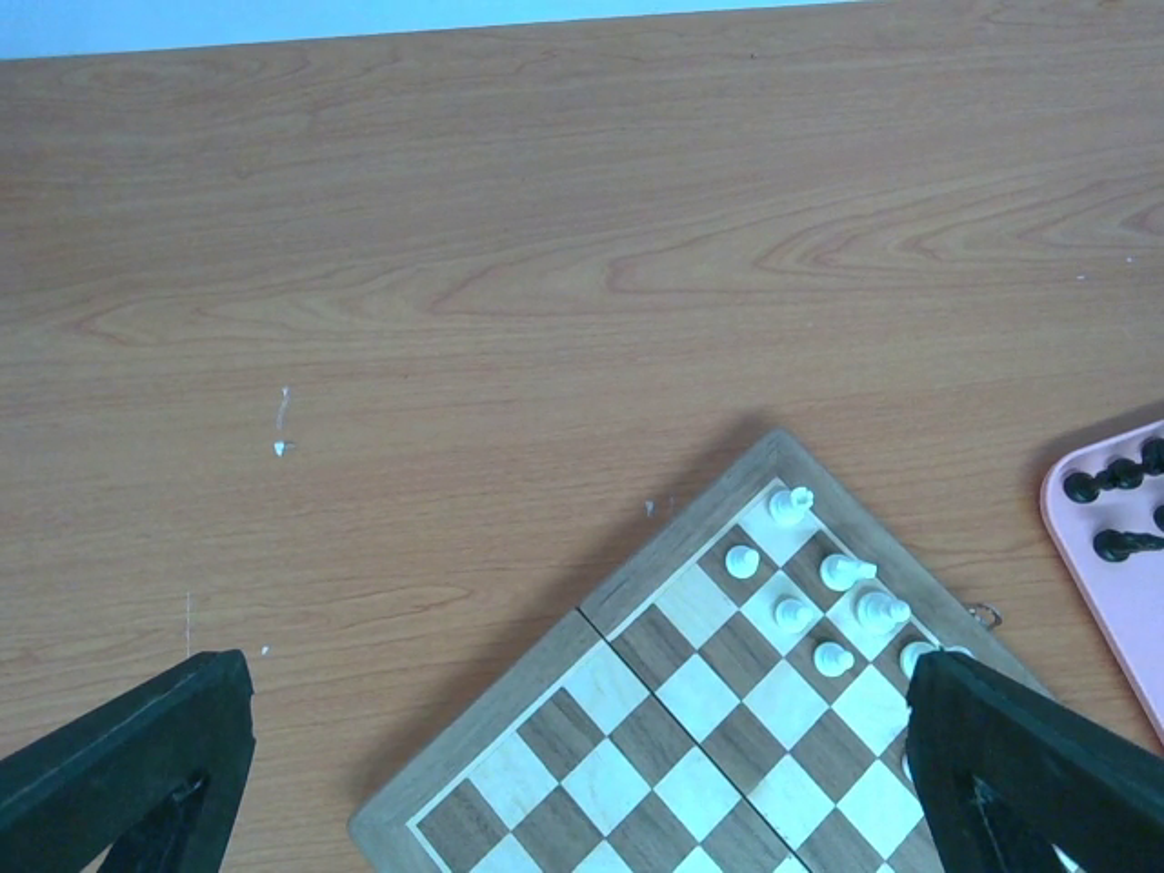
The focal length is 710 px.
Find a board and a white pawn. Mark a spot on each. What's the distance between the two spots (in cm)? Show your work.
Board: pixel (668, 735), depth: about 33.0 cm
White pawn: pixel (842, 571), depth: about 34.6 cm
Difference in the image plane: about 11.4 cm
Depth difference = 34.6 - 33.0 = 1.6 cm
Straight-line distance = sqrt(difference in the image plane^2 + depth difference^2) = sqrt(11.4^2 + 1.6^2) = 11.5 cm
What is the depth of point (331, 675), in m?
0.357
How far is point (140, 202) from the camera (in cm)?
43.4
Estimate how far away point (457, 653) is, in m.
0.362
